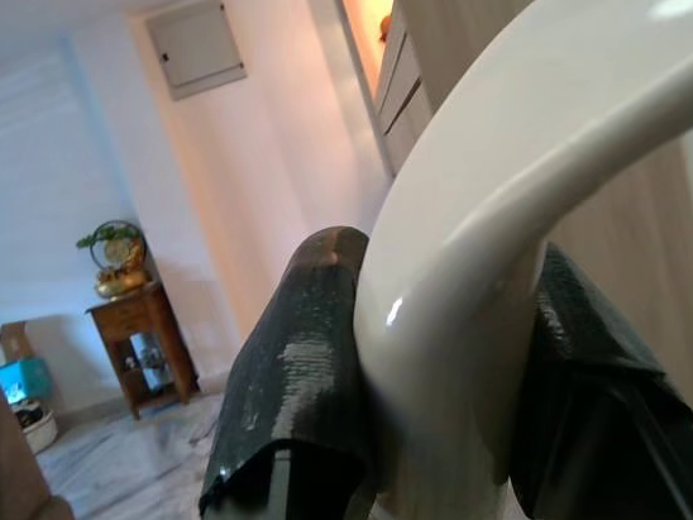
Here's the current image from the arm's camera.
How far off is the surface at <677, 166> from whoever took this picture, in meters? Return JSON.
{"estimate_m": 0.920}

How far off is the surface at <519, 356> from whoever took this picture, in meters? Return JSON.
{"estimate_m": 0.060}

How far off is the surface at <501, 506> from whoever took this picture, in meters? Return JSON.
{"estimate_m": 0.077}

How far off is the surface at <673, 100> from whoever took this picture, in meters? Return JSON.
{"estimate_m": 0.051}

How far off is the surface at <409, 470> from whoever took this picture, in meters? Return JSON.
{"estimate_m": 0.066}

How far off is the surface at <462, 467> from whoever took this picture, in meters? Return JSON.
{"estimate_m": 0.066}

